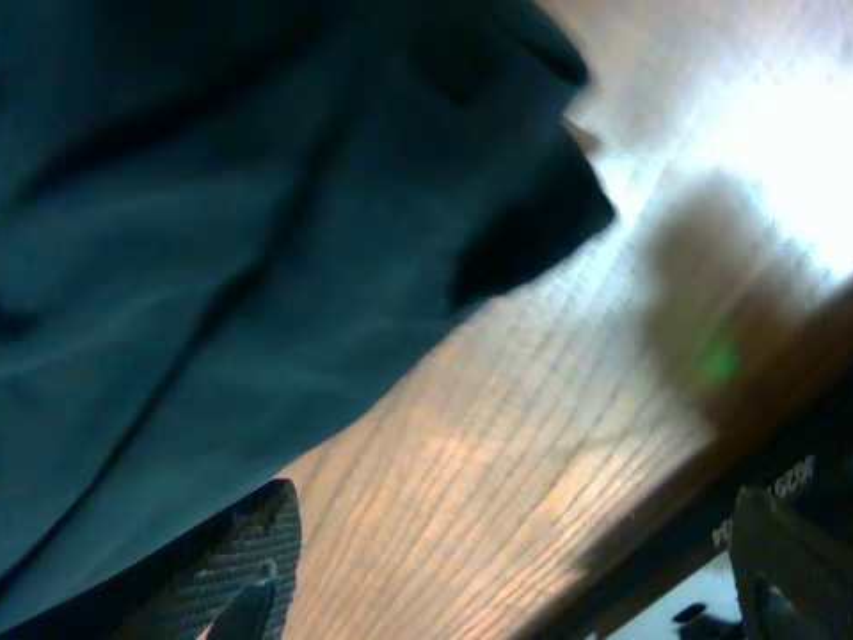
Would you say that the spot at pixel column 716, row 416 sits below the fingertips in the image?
No.
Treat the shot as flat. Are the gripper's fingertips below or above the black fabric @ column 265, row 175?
In the shot, the gripper's fingertips are below the black fabric @ column 265, row 175.
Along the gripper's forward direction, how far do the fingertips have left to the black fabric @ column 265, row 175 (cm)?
That'd be 7.6 cm.
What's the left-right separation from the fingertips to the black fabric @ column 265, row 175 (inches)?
Probably 2.5 in to the left.
